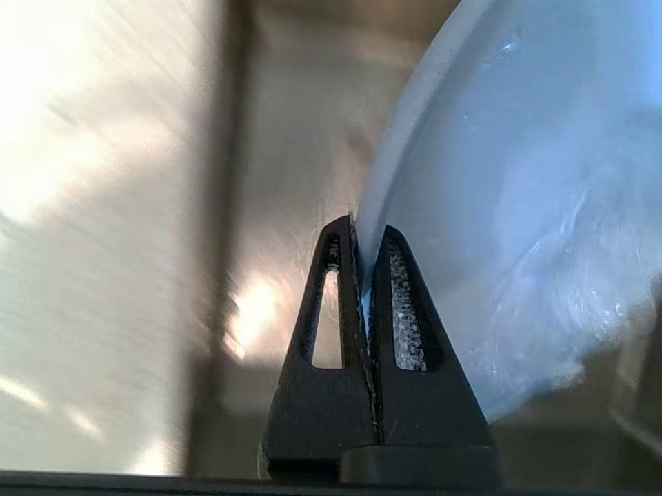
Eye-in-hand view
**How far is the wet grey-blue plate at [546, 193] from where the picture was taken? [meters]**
0.176 m

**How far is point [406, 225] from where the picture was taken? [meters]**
0.151 m

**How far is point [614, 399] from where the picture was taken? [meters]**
0.524 m

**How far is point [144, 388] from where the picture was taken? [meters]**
0.227 m

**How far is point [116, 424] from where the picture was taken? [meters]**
0.225 m

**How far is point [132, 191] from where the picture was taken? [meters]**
0.219 m

